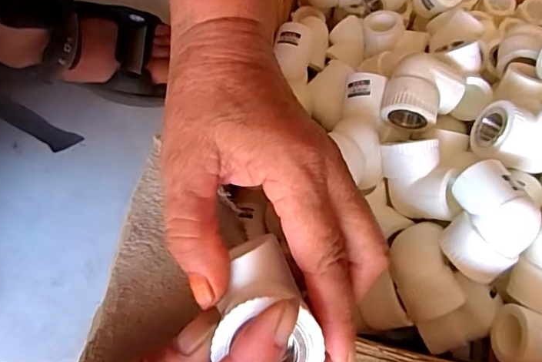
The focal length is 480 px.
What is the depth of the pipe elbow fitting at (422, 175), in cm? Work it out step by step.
Edge pixels: (417, 140), (417, 219)
Physical size ≈ 5.4 cm
Size in the image = 219 − 140 = 79 px
Depth = focal length × physical size / size in the image = 480 × 5.4 / 79 = 32.8 cm
